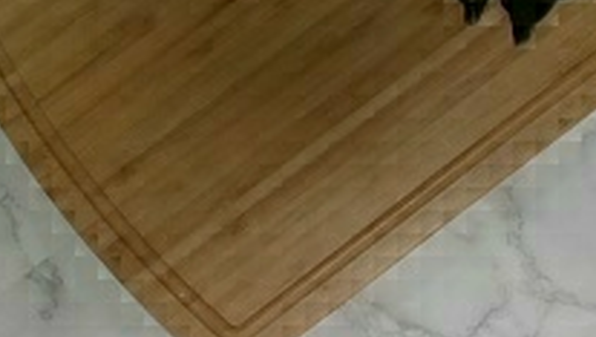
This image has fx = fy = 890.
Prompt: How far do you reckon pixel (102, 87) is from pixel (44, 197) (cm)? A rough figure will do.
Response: 7 cm

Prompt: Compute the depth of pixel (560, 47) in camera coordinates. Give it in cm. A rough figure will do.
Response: 47 cm

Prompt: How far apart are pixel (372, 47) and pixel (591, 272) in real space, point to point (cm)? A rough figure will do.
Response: 17 cm

